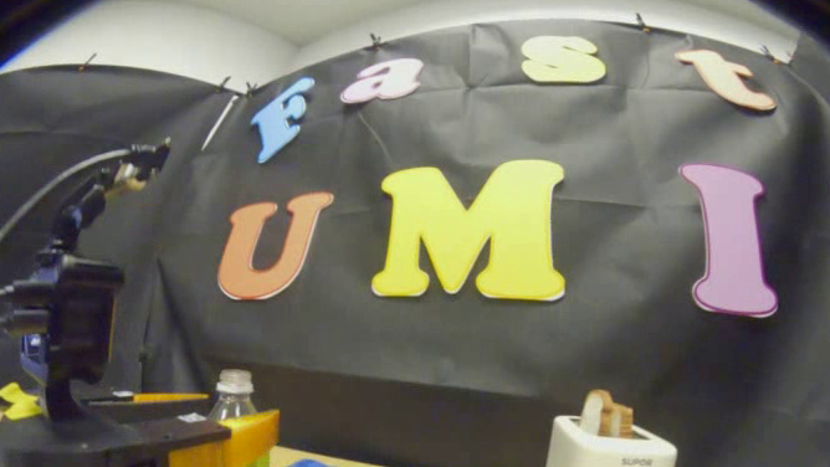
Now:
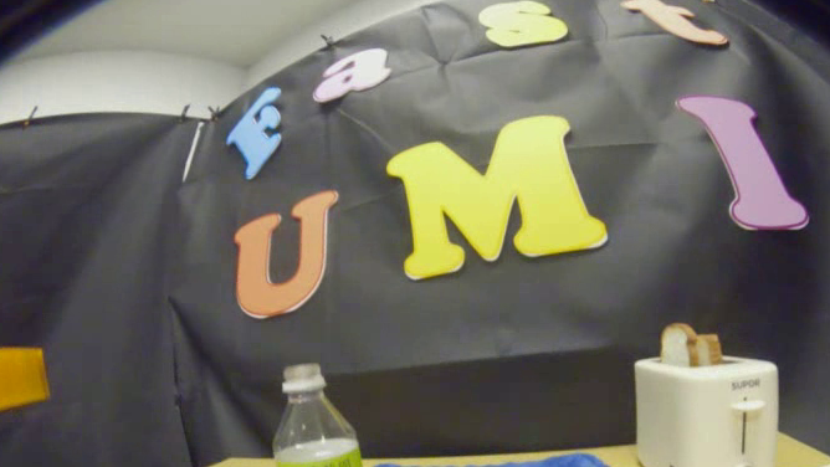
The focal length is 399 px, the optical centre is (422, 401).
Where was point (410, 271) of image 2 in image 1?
[376, 287]
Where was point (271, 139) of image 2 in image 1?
[291, 129]
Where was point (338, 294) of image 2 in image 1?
[307, 293]
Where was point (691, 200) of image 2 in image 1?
[657, 271]
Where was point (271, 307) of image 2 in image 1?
[246, 291]
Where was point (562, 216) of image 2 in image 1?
[527, 264]
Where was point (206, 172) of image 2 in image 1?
[224, 146]
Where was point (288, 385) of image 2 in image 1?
[222, 386]
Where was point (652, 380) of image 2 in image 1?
[562, 438]
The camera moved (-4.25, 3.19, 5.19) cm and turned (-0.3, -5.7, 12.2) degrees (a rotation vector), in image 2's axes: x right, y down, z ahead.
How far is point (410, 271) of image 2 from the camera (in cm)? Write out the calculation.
In image 1: (376, 287)
Lens distortion: too large to triangulate
Estimated depth ≈ 68.6 cm
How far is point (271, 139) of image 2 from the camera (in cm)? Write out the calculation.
In image 1: (291, 129)
Lens distortion: too large to triangulate
Estimated depth ≈ 85.5 cm
